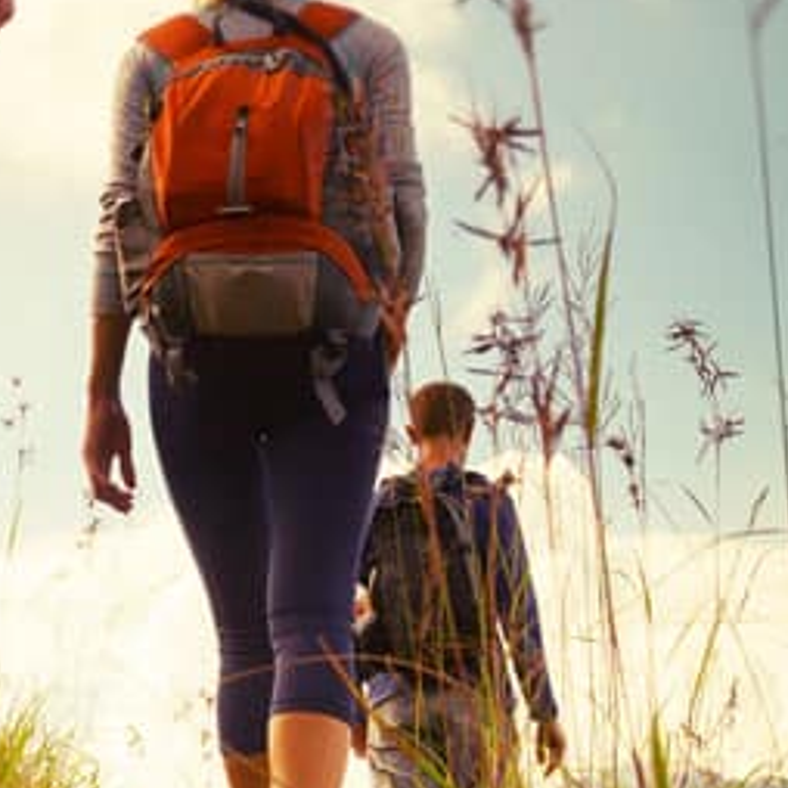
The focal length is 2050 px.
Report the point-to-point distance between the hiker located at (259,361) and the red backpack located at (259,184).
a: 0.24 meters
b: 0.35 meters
a
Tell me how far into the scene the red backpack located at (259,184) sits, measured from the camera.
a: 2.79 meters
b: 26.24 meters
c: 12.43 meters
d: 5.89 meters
a
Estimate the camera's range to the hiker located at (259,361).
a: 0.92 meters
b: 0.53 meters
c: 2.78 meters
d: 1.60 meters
c
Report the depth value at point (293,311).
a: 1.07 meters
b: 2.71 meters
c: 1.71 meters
b
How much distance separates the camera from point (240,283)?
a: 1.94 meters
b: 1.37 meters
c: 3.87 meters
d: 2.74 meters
d
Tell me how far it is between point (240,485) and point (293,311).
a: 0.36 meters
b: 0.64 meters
a
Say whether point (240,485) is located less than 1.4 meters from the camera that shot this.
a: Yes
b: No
b
